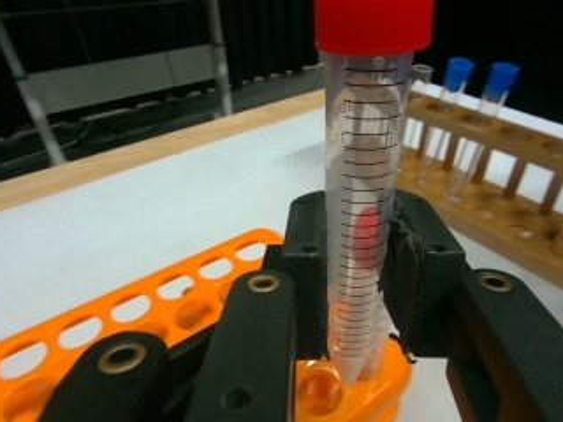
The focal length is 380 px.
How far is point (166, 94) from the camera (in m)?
2.099
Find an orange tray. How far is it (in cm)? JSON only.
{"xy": [2, 380], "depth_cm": 15.3}
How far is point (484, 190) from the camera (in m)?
0.331
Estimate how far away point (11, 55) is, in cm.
125.0
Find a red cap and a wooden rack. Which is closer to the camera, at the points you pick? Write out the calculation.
Red cap: pixel (363, 27), depth ~ 5.7 cm
Wooden rack: pixel (549, 241), depth ~ 27.9 cm
Compare the depths: 5.7 < 27.9
Closer to the camera: red cap
